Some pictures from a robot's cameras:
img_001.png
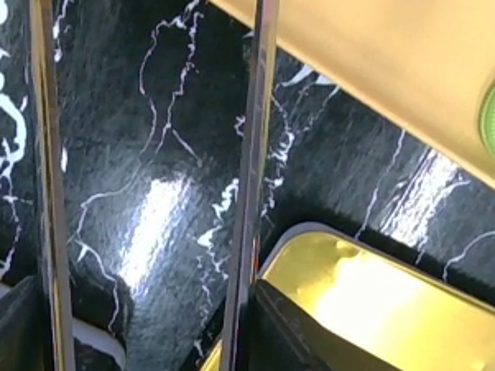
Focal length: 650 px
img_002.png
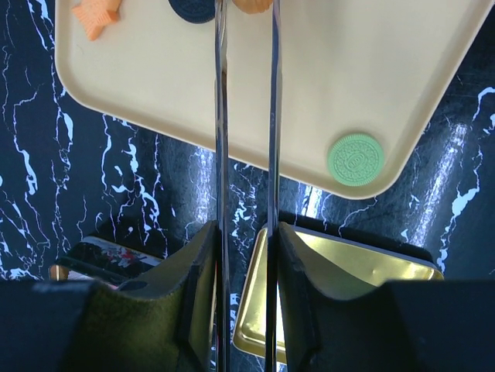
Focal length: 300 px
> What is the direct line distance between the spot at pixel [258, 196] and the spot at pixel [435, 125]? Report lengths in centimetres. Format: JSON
{"result_cm": 15.7}
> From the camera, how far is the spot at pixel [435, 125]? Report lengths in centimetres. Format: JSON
{"result_cm": 23.6}
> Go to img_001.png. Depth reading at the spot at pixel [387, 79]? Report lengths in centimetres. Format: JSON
{"result_cm": 25.1}
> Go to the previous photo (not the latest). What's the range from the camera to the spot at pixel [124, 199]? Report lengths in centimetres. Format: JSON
{"result_cm": 26.0}
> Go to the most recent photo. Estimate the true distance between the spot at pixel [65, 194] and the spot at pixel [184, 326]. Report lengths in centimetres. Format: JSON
{"result_cm": 32.6}
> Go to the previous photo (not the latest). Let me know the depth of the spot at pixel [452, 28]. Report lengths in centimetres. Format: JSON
{"result_cm": 24.8}
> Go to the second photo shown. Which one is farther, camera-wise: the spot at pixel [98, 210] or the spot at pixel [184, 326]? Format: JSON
{"result": "spot at pixel [98, 210]"}
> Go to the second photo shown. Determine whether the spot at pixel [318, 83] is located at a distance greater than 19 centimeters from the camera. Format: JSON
{"result": true}
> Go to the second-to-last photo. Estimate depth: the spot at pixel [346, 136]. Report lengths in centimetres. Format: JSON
{"result_cm": 26.1}
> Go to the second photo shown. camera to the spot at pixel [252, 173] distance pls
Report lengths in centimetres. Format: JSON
{"result_cm": 28.0}
